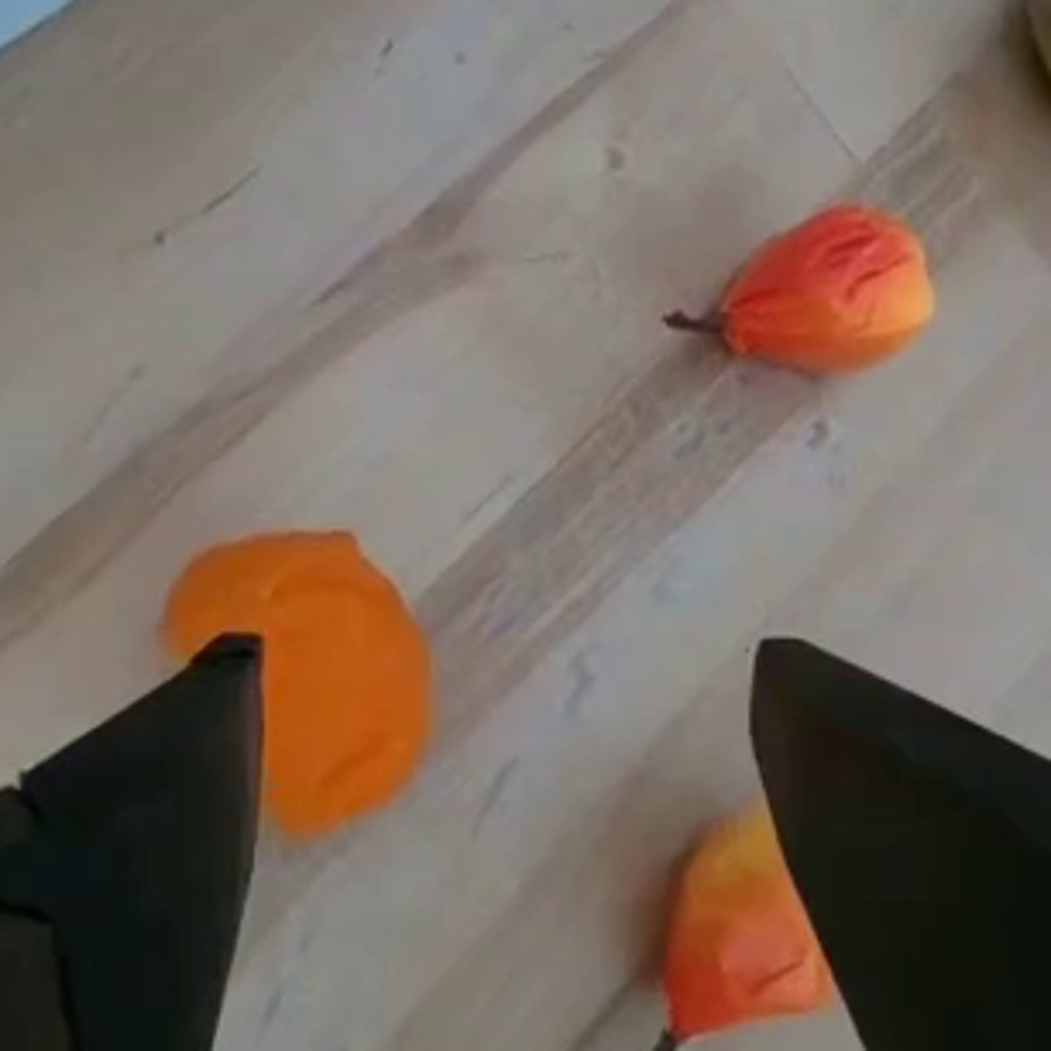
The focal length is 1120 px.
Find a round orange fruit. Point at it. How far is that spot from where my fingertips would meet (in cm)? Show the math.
Where the fingertips would meet: at (503, 681), depth ≈ 11.0 cm
Round orange fruit: at (300, 681), depth ≈ 13.8 cm
Forward = object depth - fingertip depth = 13.8 - 11.0 = 2.8 cm
Right of the fingertips ≈ -2.2 cm
Down from the fingertips ≈ 0.5 cm
Straight-line distance = √(forward² + right² + down²) = √(2.8² + (-2.2)² + 0.5²) = 3.6 cm
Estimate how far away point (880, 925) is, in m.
0.083
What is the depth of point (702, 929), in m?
0.169
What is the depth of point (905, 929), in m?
0.079
